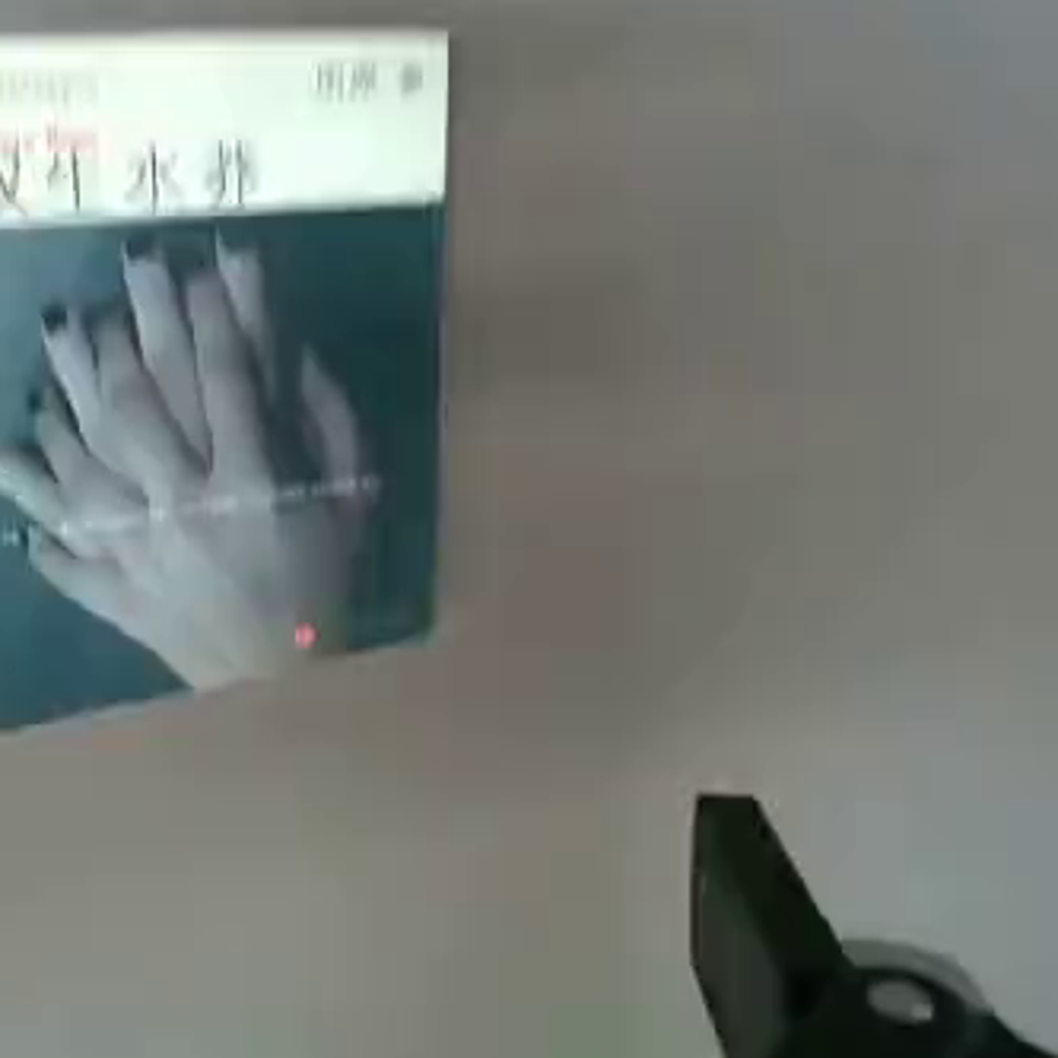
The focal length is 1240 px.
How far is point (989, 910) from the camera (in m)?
0.579
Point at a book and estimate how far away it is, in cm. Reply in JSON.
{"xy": [166, 243], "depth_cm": 36.6}
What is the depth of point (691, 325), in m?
0.439
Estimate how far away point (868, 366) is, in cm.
46.1
